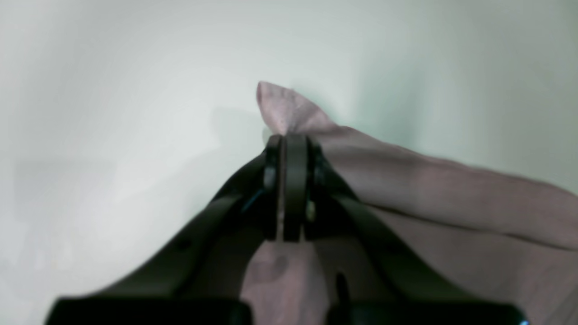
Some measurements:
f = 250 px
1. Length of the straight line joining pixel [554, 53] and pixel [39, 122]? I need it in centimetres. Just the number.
43.1
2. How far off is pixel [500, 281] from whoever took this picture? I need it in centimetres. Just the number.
18.8
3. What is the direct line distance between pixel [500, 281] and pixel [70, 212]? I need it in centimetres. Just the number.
29.7
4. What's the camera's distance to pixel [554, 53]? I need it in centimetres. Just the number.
24.3
